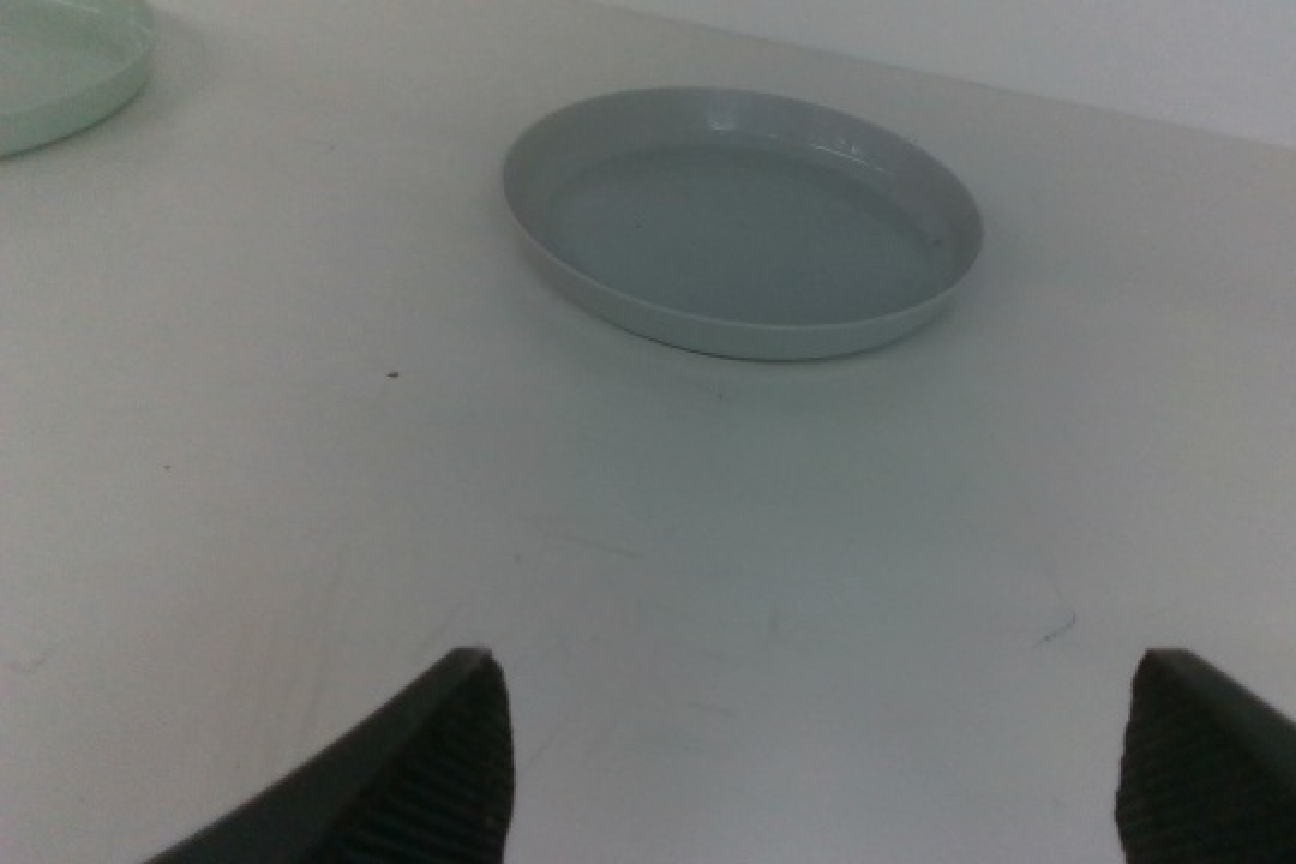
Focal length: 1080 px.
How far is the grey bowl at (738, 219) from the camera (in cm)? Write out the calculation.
True span ≈ 17.9 cm
Edges: (511, 201), (979, 248)
Apparent span = √((979 − 511)² + (248 − 201)²) = 470 px
Depth = focal length × true span ÷ apparent span = 1080 × 17.9 ÷ 470 = 41.1 cm
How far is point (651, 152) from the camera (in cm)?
47.1
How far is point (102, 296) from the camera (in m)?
0.35
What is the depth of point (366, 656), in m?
0.25
